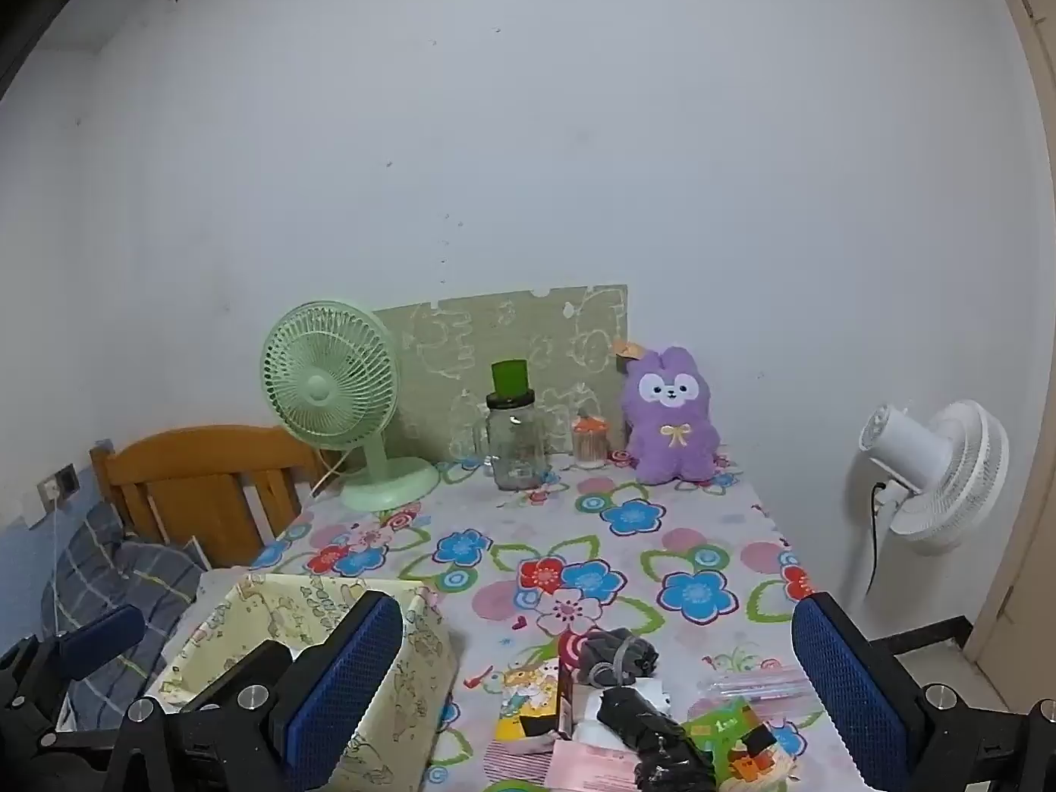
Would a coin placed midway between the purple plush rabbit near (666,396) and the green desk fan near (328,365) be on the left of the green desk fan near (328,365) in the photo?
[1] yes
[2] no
2
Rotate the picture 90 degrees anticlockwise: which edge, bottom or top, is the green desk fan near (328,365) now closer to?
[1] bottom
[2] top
1
